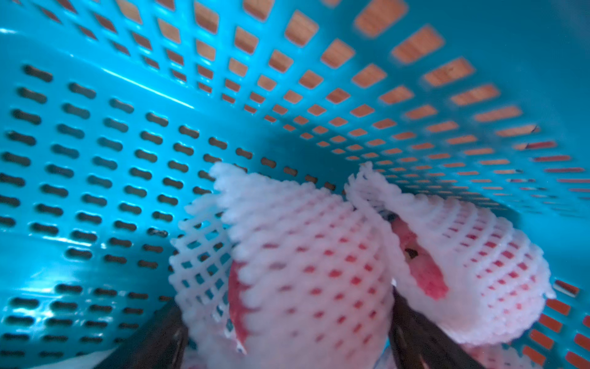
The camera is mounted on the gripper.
What direction, left or right, puts the gripper in line with the blue basket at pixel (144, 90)?
=> left
How far is the blue basket in front of your fingers, counting only the gripper's forward direction?
=> about 1.7 inches
Up or down relative to the camera picture to get the arm pointing at the blue basket?
=> up
